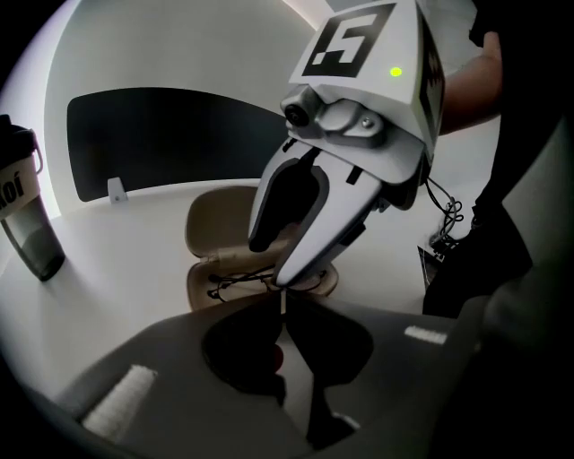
Seen from the camera, of pixel 304,240 and pixel 237,264 the further one is pixel 237,264.
Pixel 187,186 appears at a camera distance of 347 mm.
Of pixel 239,220 and pixel 328,174, the one nearer the lens is pixel 328,174.
Seen from the camera, pixel 360,287 lies at a depth of 199 mm.
In the real scene, pixel 304,240 and pixel 187,186 are separated by 415 mm, point to point.
Between pixel 335,186 and pixel 237,264, the distance is 129 mm.
